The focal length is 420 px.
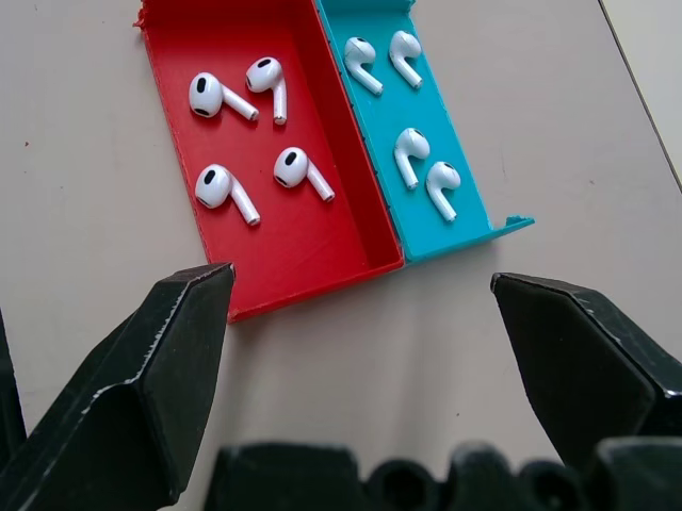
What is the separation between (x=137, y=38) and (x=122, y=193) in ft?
0.253

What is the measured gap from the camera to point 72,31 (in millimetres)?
186

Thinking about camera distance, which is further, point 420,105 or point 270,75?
point 420,105

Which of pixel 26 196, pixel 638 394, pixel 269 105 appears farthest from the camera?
pixel 269 105

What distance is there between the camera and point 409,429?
18.9 cm

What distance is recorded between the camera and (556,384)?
0.259ft

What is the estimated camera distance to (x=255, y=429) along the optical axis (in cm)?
17.0

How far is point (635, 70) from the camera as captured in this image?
301 mm

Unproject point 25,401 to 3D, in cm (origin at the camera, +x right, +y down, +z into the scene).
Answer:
(-11.3, 5.3, 15.1)

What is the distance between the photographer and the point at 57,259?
0.164 m

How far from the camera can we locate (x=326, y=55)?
0.631 feet

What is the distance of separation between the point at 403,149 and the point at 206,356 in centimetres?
16.4

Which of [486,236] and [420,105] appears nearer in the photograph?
[486,236]

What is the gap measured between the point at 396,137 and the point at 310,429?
5.88 inches

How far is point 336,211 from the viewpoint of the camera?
0.202 meters

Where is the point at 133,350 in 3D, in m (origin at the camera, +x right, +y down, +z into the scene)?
(-0.029, 0.014, 0.061)

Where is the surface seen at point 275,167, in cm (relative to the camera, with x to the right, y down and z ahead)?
(-2.7, -4.0, 19.2)

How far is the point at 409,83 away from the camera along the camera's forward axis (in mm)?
232

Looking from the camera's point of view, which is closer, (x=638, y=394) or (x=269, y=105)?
(x=638, y=394)

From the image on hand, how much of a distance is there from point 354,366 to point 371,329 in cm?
1.9

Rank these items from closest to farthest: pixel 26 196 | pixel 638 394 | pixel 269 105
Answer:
pixel 638 394 → pixel 26 196 → pixel 269 105

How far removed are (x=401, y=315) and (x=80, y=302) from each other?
0.137 m

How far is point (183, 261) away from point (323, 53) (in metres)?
0.113
